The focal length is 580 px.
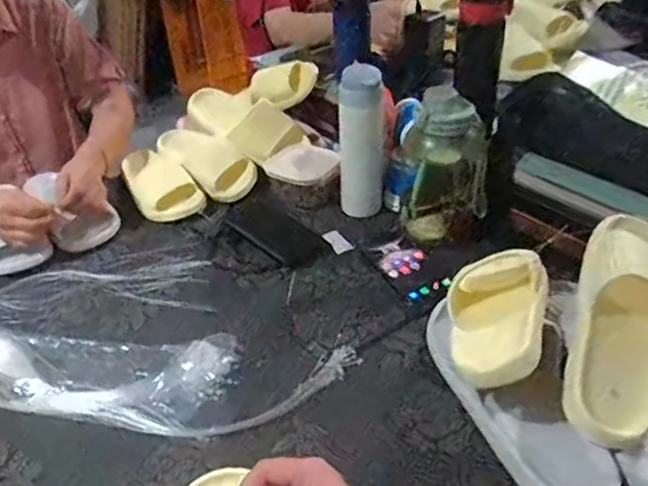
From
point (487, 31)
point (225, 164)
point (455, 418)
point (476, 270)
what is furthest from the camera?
point (225, 164)

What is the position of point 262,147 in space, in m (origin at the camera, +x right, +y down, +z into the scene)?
(-0.122, -0.182, 1.109)

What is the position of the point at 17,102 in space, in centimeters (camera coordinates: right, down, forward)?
(-59.3, -27.1, 107.0)

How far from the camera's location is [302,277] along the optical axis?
811mm

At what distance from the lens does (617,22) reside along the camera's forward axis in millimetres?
1076

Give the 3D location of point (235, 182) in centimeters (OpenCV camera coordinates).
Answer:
(-15.3, -10.3, 98.3)

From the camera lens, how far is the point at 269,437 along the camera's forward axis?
611mm

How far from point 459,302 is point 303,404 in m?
0.206

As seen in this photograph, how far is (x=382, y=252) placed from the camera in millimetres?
842

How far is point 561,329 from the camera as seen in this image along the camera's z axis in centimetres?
61.5

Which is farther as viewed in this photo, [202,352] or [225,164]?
[225,164]

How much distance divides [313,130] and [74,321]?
59.4 centimetres

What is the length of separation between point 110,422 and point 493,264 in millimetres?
460

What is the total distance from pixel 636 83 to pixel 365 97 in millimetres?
480

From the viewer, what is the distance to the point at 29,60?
1062 millimetres

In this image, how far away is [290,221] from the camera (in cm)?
91.3

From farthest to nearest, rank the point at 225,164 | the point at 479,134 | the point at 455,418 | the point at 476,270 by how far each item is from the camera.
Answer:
the point at 225,164, the point at 479,134, the point at 476,270, the point at 455,418

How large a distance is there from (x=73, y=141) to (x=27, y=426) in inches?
27.06

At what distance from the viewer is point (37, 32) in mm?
1063

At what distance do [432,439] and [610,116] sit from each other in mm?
492

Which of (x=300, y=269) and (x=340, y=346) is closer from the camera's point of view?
(x=340, y=346)

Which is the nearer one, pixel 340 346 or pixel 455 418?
pixel 455 418

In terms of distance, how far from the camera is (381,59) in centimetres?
111.8
